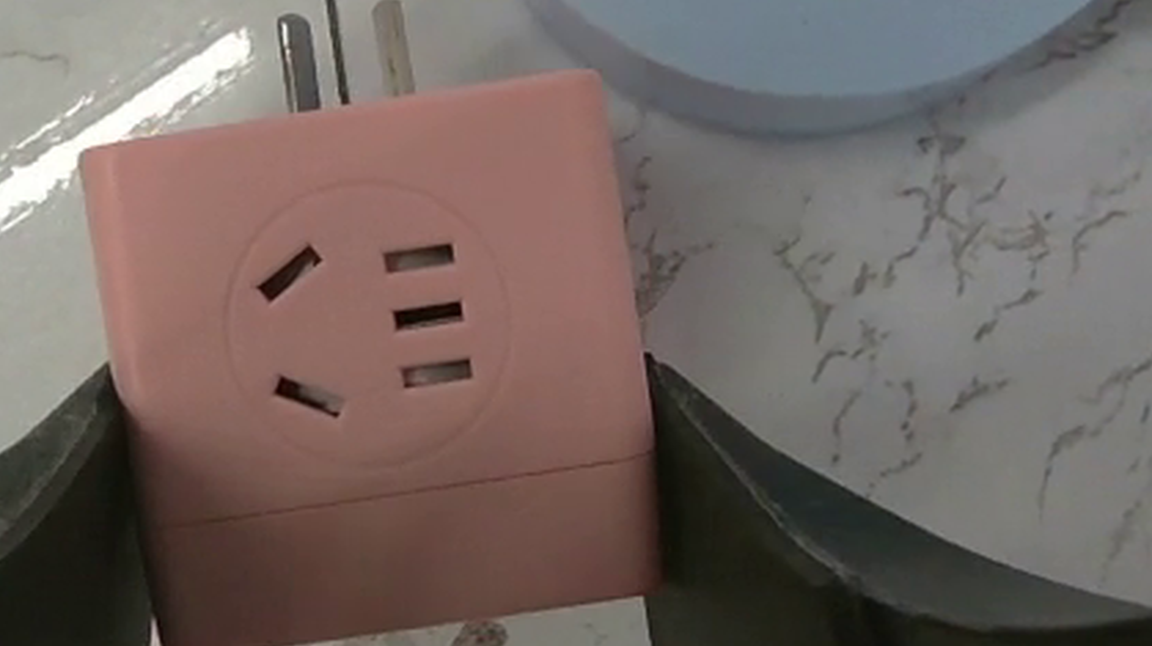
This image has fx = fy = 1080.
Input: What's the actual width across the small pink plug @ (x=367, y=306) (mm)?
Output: 58 mm
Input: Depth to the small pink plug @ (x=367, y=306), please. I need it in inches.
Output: 4.7 in
